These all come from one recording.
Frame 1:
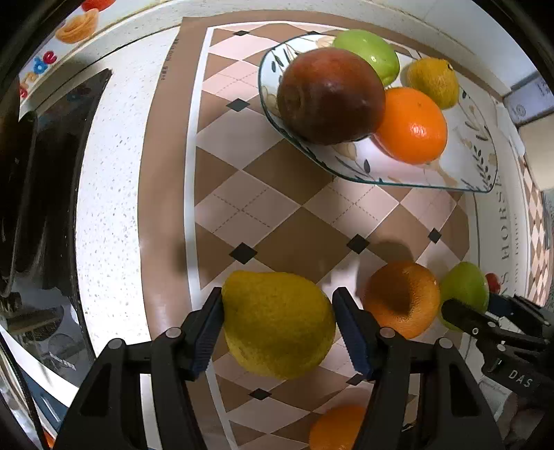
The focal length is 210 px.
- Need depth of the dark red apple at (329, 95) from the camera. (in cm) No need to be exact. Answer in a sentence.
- The distance from the camera to the dark red apple at (329, 95) is 9 centimetres.
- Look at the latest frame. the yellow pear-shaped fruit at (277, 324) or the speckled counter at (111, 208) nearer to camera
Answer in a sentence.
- Of the yellow pear-shaped fruit at (277, 324) and the speckled counter at (111, 208), the lower depth value goes to the yellow pear-shaped fruit.
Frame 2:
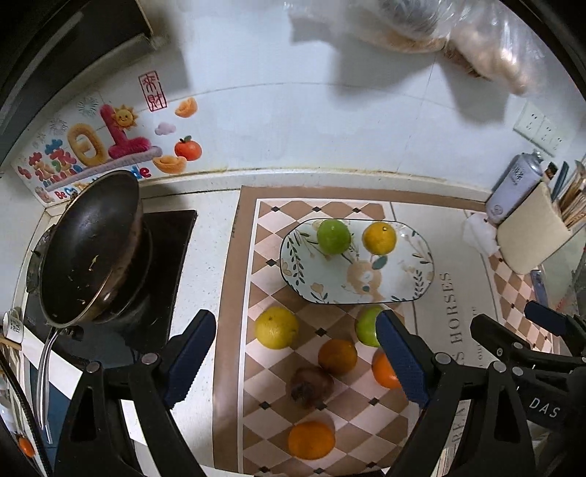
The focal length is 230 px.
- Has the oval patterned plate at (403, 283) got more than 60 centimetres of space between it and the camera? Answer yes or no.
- No
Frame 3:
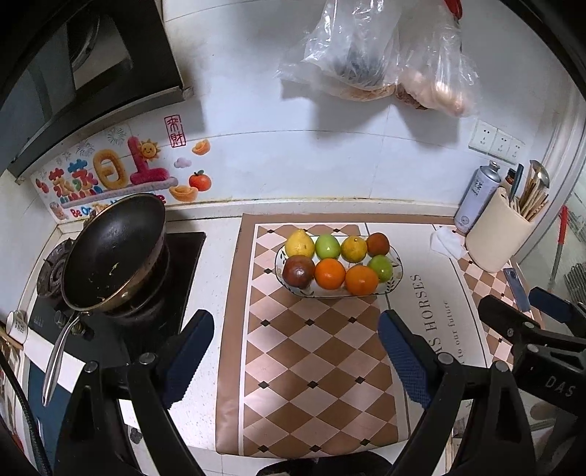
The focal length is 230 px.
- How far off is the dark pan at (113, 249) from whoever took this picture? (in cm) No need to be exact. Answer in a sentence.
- From the lens, the dark pan at (113, 249) is about 43 centimetres away.
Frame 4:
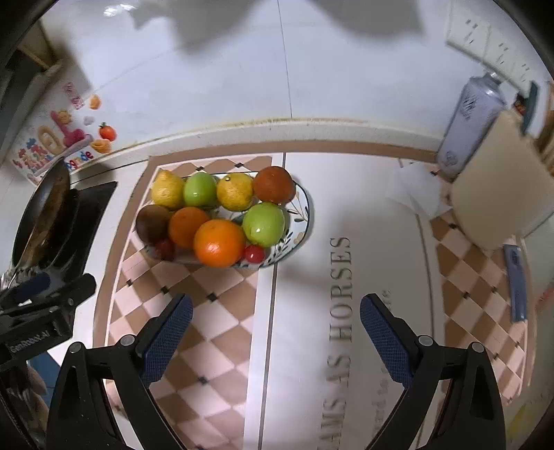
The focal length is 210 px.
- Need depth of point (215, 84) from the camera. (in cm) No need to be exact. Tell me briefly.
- The photo places point (215, 84) at a depth of 29 centimetres.
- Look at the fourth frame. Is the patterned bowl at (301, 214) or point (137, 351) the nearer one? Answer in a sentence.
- Of the patterned bowl at (301, 214) and point (137, 351), the shallower in depth is point (137, 351).
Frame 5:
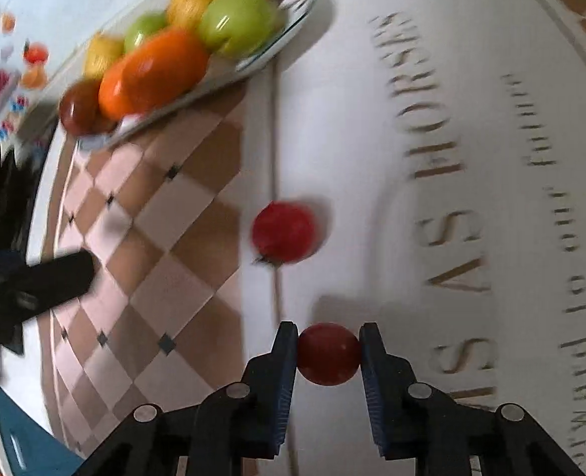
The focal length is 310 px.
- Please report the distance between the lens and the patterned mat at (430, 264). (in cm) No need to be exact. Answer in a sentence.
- The z-distance from the camera to the patterned mat at (430, 264) is 13 centimetres.
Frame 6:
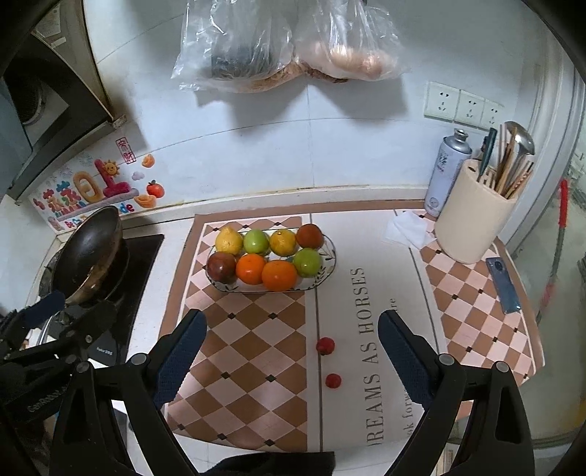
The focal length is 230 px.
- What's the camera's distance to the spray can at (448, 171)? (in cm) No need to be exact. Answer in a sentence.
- The distance between the lens and the spray can at (448, 171) is 41 centimetres.
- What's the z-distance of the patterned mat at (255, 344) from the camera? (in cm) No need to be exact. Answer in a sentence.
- From the lens, the patterned mat at (255, 344) is about 38 centimetres away.
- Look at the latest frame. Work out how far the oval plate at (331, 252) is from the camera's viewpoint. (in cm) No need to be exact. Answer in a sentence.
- In camera coordinates, the oval plate at (331, 252) has a depth of 46 centimetres.
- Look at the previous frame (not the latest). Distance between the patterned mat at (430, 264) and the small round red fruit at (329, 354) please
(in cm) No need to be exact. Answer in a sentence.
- As the crow flies, the patterned mat at (430, 264) to the small round red fruit at (329, 354) is 6 centimetres.
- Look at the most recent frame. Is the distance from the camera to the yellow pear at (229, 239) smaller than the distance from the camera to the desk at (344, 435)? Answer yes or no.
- No
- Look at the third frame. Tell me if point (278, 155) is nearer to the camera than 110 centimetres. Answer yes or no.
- Yes
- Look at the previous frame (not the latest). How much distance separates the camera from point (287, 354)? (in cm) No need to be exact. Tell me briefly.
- The distance between the lens and point (287, 354) is 10 centimetres.
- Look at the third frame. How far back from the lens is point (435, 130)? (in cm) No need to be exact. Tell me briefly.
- Point (435, 130) is at a depth of 41 centimetres.
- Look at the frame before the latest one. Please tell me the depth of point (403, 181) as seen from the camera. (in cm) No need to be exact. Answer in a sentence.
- Seen from the camera, point (403, 181) lies at a depth of 15 centimetres.
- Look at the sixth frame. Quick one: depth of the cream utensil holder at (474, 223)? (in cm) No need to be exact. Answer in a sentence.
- Measured from the camera, the cream utensil holder at (474, 223) is 35 centimetres away.
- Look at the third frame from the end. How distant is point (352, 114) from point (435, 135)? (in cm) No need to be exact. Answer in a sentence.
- The segment joining point (435, 135) and point (352, 114) has a length of 20 centimetres.
